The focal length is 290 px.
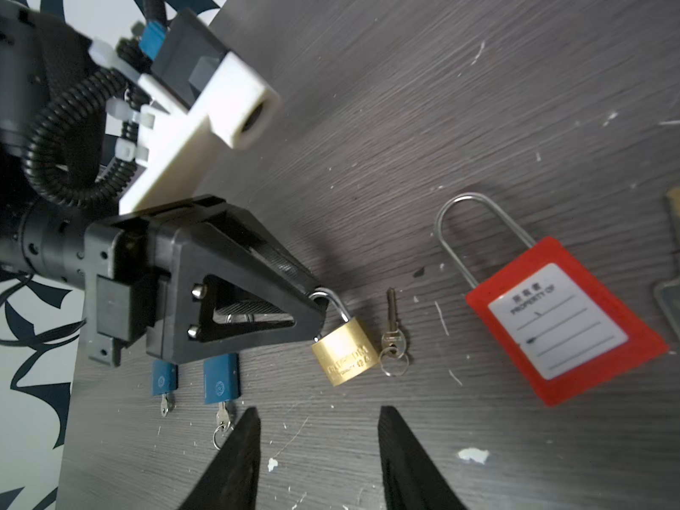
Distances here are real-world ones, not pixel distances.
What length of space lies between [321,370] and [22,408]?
72.2 cm

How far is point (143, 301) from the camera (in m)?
0.12

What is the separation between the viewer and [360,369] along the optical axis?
15.9 centimetres

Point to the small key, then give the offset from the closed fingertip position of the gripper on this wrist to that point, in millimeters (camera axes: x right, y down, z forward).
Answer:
[392, 322], offset (36, -16, 70)

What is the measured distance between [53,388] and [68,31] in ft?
2.40

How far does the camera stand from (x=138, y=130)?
0.13 meters

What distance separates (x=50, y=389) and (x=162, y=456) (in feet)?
1.64

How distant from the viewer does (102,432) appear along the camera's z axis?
0.39 meters

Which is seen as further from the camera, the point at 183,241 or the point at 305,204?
the point at 305,204

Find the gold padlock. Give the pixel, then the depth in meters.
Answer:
(343, 355), 0.163 meters

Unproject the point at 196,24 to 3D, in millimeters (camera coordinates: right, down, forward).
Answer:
(-58, -87, 113)

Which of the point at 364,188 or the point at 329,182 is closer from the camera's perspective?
the point at 364,188

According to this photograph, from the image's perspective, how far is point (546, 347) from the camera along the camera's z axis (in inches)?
4.23

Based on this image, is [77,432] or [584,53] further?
[77,432]

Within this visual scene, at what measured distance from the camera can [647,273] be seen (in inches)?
4.39

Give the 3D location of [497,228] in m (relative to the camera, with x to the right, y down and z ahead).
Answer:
(0.075, -0.012, 0.143)

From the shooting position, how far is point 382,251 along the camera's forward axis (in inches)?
6.96

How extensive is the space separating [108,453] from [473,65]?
0.56 meters

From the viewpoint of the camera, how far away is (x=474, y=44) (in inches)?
6.58
